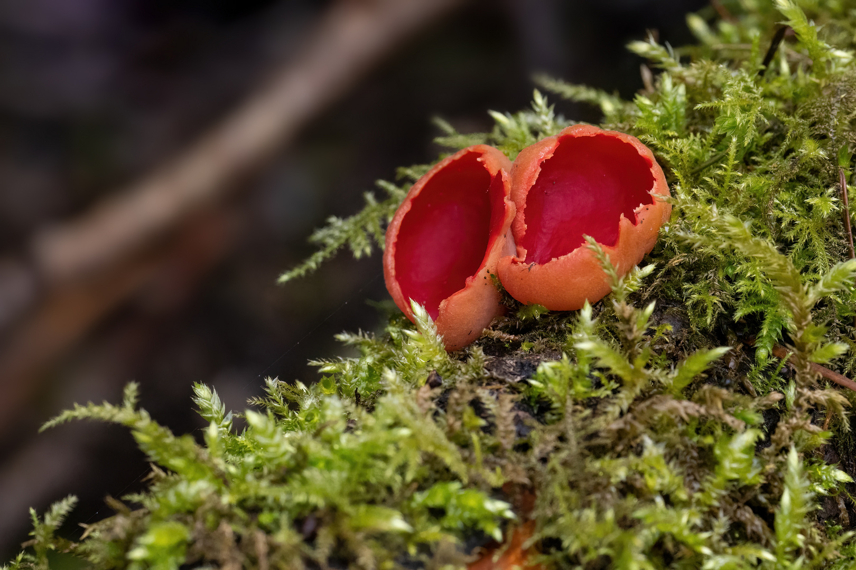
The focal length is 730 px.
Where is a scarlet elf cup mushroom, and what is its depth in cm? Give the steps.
Pixel: (452, 244)
Edge pixels: (447, 348), (473, 146)
Apparent span = sqrt((473 - 447)^2 + (348 - 146)^2) = 204 px
True span: about 3.0 cm
Distance = focal length * true span / apparent span = 730 * 3.0 / 204 = 10.7 cm
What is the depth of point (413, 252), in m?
0.109
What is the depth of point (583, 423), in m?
0.080
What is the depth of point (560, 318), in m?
0.096
